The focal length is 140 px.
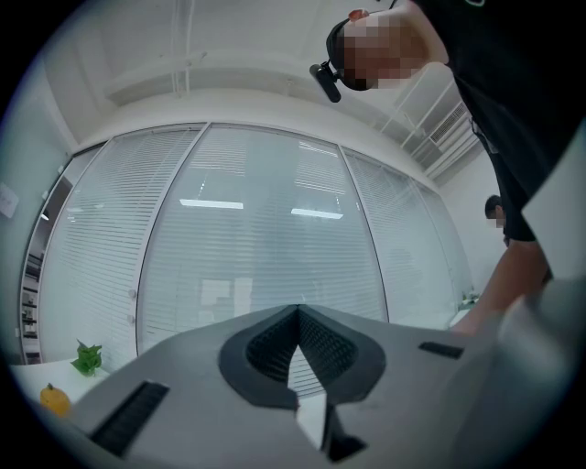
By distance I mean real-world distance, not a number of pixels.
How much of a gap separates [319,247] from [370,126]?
8.173 ft

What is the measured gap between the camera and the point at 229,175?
2.219 ft

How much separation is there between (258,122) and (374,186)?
111.2 centimetres

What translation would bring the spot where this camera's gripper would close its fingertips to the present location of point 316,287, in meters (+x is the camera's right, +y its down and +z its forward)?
(0.088, 0.166, 0.442)

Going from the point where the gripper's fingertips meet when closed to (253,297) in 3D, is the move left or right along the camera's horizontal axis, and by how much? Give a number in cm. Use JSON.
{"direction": "left", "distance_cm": 15.7}

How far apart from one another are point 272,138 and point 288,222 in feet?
2.411

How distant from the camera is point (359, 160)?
1.117 metres

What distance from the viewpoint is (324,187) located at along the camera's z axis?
0.813m

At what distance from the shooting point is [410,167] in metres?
1.558

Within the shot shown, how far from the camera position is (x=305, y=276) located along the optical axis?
0.560 m

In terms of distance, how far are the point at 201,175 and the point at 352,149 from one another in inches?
50.24

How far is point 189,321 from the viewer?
0.370 m

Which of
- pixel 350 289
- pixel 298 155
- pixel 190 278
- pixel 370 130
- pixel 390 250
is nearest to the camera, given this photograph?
pixel 190 278

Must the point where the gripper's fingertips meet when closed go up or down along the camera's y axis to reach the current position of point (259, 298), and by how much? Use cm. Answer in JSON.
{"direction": "down", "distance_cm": 18.4}

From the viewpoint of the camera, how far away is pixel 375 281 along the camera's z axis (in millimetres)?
628

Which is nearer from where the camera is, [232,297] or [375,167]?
[232,297]

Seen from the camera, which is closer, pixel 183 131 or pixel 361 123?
pixel 183 131

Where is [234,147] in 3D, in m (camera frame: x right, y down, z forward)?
(-0.384, -0.572, 0.781)

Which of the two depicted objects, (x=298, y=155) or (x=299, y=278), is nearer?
(x=299, y=278)

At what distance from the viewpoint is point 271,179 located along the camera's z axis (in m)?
0.735

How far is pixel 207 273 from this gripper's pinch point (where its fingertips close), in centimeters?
49.5

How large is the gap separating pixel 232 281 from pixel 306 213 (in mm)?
462

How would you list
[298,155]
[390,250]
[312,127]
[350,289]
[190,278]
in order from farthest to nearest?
[312,127] > [298,155] > [390,250] > [350,289] > [190,278]

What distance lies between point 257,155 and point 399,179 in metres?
1.472

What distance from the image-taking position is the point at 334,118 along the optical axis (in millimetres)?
1456

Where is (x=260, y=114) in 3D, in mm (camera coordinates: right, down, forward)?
(-307, -1123, 1035)

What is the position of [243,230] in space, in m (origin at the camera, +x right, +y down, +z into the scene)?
(-0.216, -0.019, 0.574)
